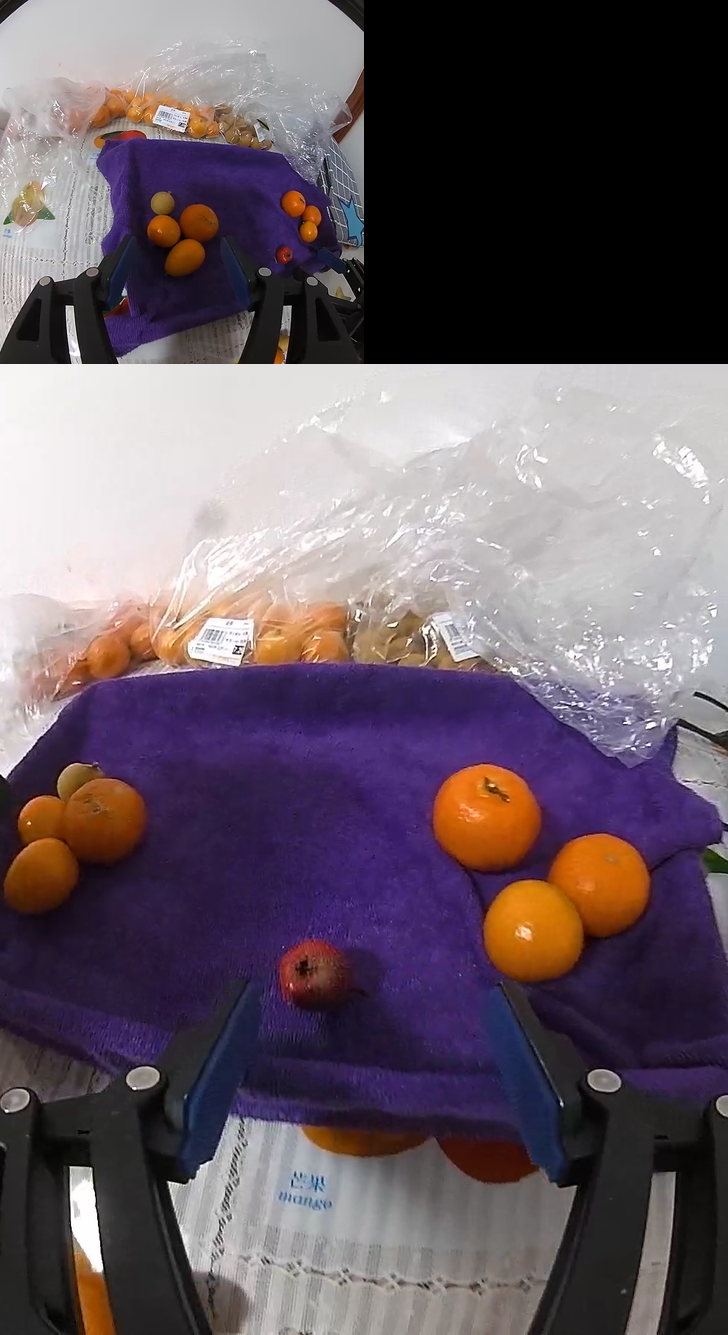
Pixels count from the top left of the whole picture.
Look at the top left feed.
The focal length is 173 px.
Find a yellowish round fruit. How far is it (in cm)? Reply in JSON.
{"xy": [162, 202], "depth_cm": 17.9}
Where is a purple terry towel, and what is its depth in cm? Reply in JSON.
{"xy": [209, 173], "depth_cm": 24.6}
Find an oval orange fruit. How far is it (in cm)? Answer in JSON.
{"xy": [184, 258], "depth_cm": 15.0}
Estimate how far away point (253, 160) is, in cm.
26.3
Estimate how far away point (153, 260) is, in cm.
16.2
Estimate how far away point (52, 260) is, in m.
0.14
